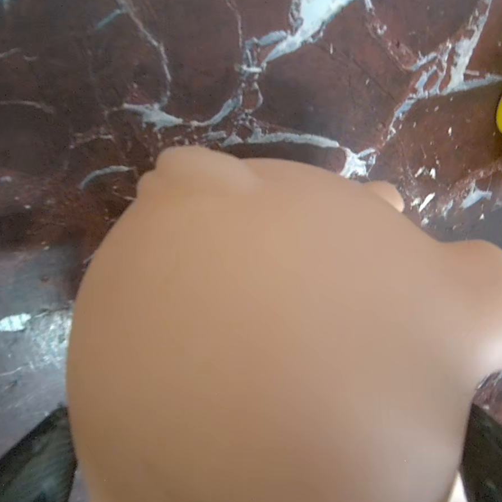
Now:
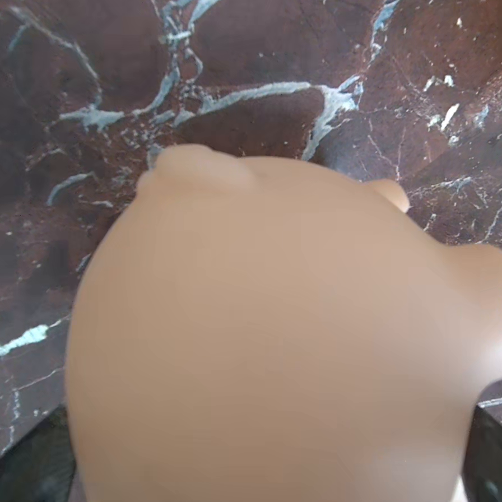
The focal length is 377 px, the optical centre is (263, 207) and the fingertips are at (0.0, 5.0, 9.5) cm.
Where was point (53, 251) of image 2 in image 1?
[67, 236]
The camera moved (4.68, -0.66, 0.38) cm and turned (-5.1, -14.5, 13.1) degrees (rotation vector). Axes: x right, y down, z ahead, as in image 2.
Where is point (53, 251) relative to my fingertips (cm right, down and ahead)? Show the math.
In image 1: (67, 236)
Lens distortion: small
With the camera's turn undone = (67, 236) rotated by (5.1, 14.5, -13.1) degrees = (183, 231)
Parallax in x = 183 - 53 = 130 px
Pixels from centre = 183 - 263 = -80 px
Depth = (focal length · move right - pixels from centre · move ahead) / parallax = (377 · 4.68 - (-80) · 0.38) / 130 = (1764.36 - (-30.4)) / 130 = 1794.76 / 130 = 13.8 cm
Right of the camera = (x - centre x) · depth / focal length = (53 - 263) · 13.8 / 377 = -7.7 cm
Down from the camera = (y - centre y) · depth / focal length = (251 - 207) · 13.8 / 377 = 1.6 cm
From the fingertips = (right, down, depth) - fingertips = (-7.7, 1.6, 13.8) - (0.0, 5.0, 9.5) = (-7.7, -3.4, 4.3) cm
Is that point where the fingertips would close? no
